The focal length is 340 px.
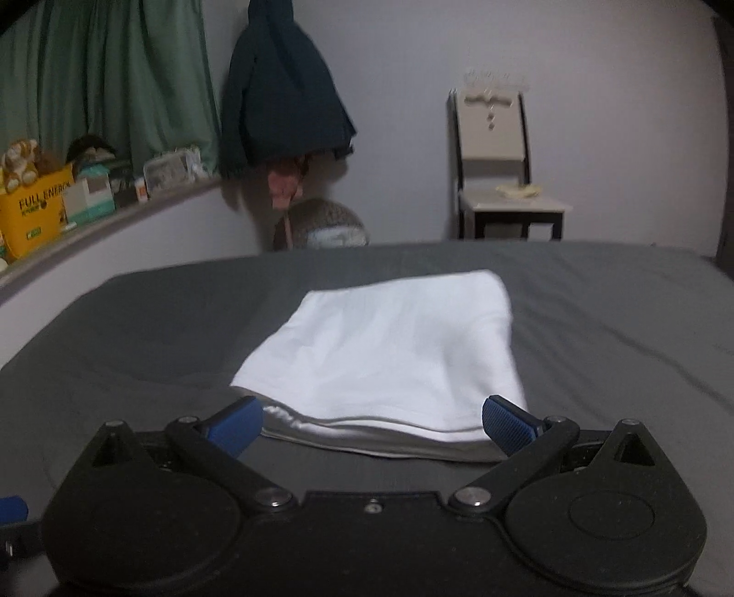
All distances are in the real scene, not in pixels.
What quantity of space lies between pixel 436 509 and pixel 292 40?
1548 millimetres

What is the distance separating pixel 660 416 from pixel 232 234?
61.01 inches

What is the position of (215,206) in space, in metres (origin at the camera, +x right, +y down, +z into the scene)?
(-0.659, -0.466, 1.255)

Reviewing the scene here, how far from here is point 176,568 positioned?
3.2cm

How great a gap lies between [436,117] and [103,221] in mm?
1481

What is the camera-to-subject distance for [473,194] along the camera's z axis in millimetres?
1392

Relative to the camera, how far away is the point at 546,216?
1206mm

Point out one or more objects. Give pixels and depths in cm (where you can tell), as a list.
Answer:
- yellow box [36,215]
- dark grey bed [620,321]: 33.5 cm

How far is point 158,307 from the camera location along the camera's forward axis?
1.580 feet

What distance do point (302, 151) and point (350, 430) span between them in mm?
1290

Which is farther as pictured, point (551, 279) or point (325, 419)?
point (551, 279)

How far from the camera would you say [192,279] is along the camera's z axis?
57.0 centimetres

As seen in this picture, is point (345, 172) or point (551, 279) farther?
point (345, 172)

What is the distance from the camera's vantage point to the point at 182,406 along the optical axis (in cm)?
28.1

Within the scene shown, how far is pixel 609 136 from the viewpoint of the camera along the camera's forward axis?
53.59 inches

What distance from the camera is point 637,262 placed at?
0.489 meters

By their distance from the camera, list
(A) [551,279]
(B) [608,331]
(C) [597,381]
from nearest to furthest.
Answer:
(C) [597,381] < (B) [608,331] < (A) [551,279]

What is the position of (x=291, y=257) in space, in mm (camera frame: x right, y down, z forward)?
(-152, -112, 607)
